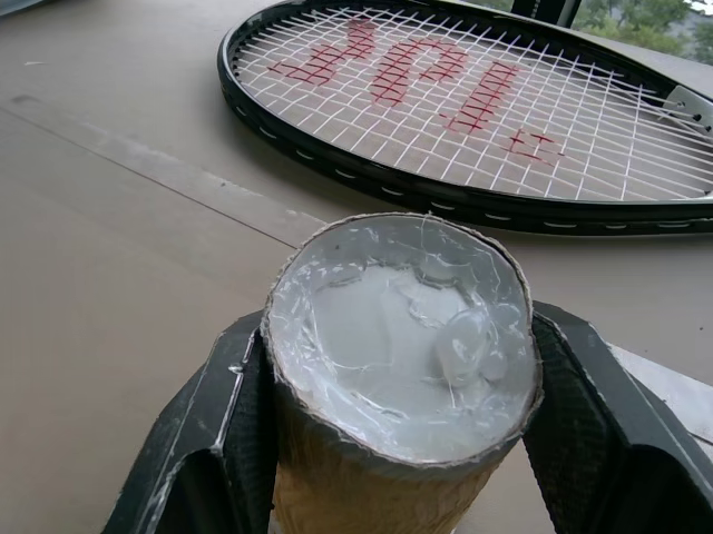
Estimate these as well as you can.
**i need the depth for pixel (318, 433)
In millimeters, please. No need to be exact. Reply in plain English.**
Pixel (318, 433) appears at a camera distance of 69 mm.

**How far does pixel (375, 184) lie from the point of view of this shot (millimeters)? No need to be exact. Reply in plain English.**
The camera is separated from pixel (375, 184) by 204 mm.

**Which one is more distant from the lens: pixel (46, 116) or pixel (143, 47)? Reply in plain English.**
Seen from the camera, of pixel (46, 116) and pixel (143, 47) the further one is pixel (143, 47).

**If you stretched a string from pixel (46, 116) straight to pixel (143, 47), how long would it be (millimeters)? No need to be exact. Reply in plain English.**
The real-world distance between pixel (46, 116) and pixel (143, 47) is approximately 96 mm.

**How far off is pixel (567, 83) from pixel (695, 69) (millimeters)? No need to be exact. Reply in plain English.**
As the crow flies, pixel (695, 69) to pixel (567, 83) is 132 mm.

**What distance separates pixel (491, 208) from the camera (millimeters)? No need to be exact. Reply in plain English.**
The distance from the camera to pixel (491, 208) comes out to 194 mm.

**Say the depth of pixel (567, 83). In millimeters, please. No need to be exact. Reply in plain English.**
From where the picture was taken, pixel (567, 83) is about 303 mm away.

